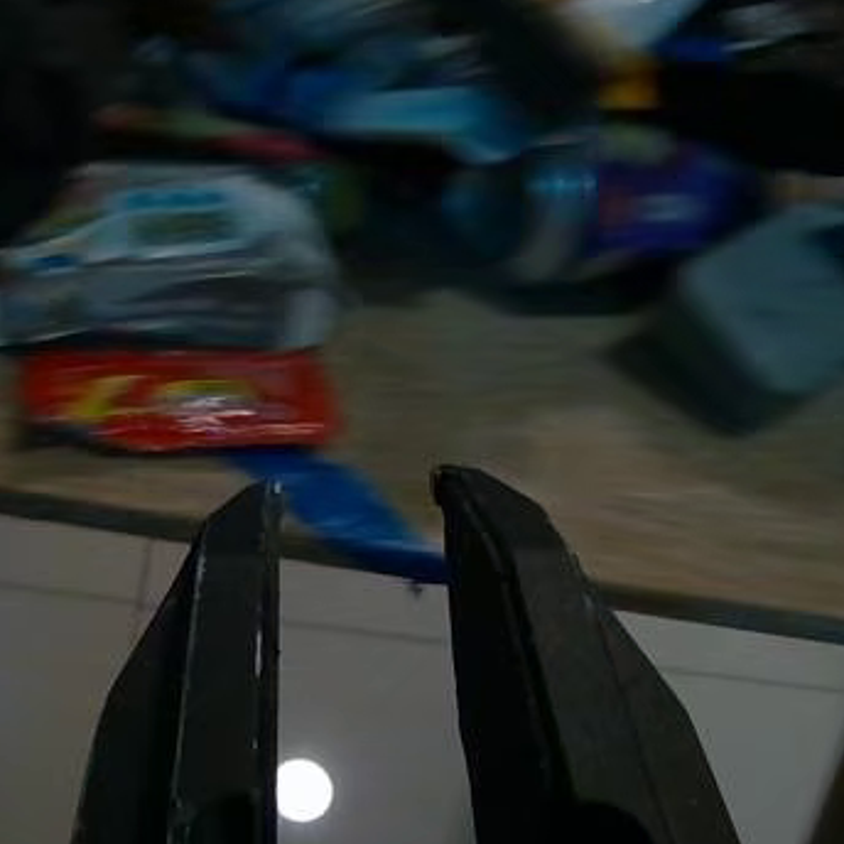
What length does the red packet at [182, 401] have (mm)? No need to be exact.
75 millimeters
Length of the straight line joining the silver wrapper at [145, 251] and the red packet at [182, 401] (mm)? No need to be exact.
42 millimeters
